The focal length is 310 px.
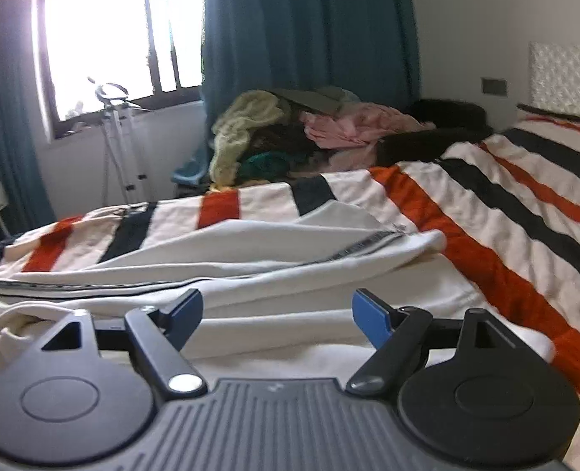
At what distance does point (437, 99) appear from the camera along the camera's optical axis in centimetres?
170.2

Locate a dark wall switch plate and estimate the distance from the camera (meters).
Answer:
[494,85], 1.213 meters

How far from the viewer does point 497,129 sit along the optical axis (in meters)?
1.306

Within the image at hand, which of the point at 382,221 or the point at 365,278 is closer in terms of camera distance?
the point at 365,278

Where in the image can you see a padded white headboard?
(565, 76)

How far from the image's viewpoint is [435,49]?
154.9 cm

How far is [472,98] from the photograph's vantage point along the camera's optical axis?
55.65 inches

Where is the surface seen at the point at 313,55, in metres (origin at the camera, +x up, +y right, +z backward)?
(1.043, 0.143, -1.595)

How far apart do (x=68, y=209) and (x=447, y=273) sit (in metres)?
2.052

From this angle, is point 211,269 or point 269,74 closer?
point 211,269

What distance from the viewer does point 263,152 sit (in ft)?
4.425

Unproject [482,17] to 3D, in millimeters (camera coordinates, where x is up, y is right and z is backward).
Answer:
(1106, 1018, -1082)

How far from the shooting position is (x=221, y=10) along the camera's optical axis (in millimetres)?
1343

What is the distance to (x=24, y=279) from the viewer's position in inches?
14.60

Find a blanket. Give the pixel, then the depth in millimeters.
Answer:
(515,229), 475 millimeters

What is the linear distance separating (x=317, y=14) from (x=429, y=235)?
166.8 cm

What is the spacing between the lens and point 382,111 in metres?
1.378

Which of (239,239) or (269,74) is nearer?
(239,239)

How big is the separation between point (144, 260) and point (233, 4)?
1567mm

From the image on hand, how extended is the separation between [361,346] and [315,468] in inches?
11.87
